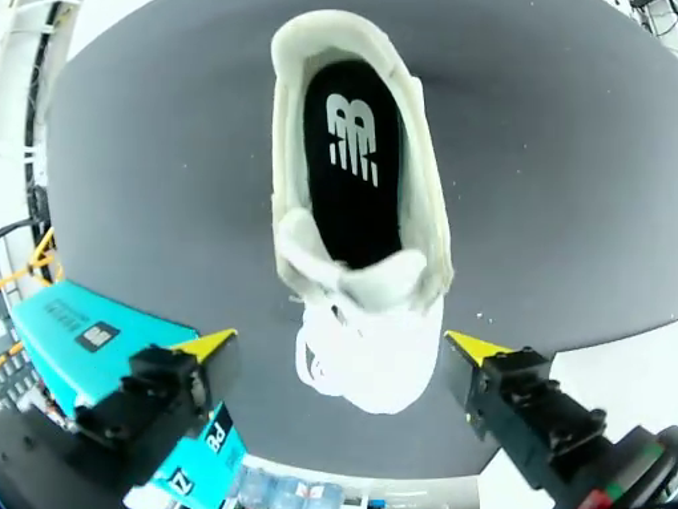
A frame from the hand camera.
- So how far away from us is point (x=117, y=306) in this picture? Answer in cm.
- That's 30.6 centimeters.
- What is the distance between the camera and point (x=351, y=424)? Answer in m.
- About 0.305 meters.
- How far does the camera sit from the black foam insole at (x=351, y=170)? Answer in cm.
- Estimated at 16.7 centimeters.
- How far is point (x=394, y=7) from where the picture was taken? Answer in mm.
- Estimated at 153 millimeters.
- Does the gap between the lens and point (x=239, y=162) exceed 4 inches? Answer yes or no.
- Yes
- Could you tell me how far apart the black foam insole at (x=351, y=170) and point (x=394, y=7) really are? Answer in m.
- My estimate is 0.147 meters.
